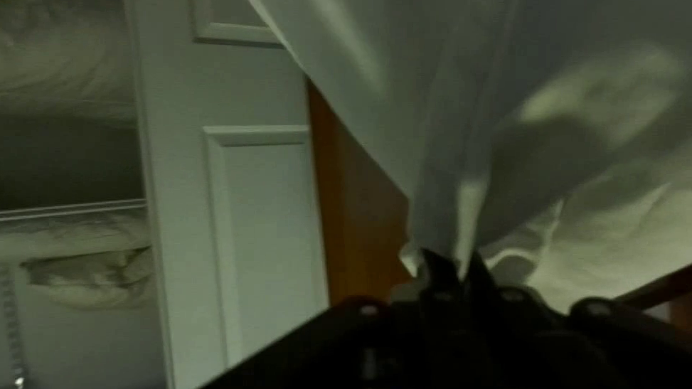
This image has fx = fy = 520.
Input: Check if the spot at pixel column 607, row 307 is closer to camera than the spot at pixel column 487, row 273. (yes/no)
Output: Yes.
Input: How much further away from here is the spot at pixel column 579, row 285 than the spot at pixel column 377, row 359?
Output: Roughly 75 mm.
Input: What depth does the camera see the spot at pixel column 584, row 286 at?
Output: About 195 mm from the camera.
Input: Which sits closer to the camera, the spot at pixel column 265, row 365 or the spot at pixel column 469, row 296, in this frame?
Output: the spot at pixel column 265, row 365
